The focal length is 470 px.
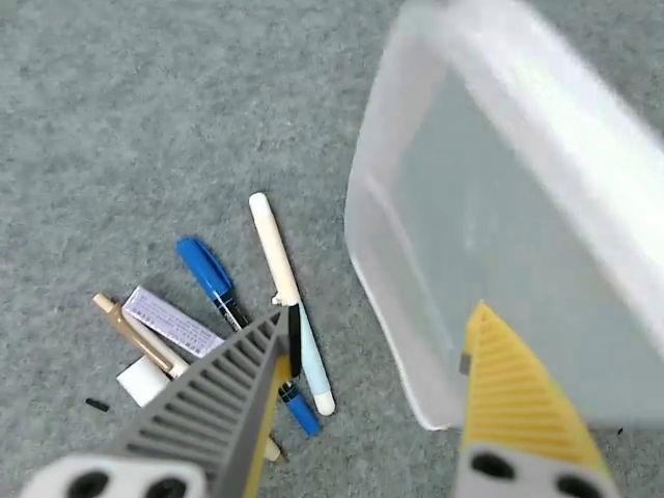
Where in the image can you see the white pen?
(285, 301)

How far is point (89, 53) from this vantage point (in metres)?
0.282

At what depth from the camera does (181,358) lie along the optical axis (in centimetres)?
26.9

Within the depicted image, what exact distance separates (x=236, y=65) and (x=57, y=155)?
0.390 ft

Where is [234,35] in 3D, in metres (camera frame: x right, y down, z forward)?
(-0.055, -0.133, 0.304)

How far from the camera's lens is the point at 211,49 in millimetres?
299

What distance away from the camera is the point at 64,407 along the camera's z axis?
0.849 feet

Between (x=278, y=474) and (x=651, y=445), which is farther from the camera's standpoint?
(x=651, y=445)

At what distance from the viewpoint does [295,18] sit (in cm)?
31.5

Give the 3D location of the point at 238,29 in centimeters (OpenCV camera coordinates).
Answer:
(-5.3, -13.7, 30.5)

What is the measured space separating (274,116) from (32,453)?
23.6 cm

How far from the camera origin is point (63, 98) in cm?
27.6

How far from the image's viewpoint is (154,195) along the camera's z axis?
28.1cm

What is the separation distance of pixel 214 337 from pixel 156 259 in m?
0.058

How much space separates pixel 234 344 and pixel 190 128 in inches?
8.35

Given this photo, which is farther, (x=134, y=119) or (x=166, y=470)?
(x=134, y=119)

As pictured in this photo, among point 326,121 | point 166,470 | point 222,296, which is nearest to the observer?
point 166,470

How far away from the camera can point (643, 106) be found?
1.237ft
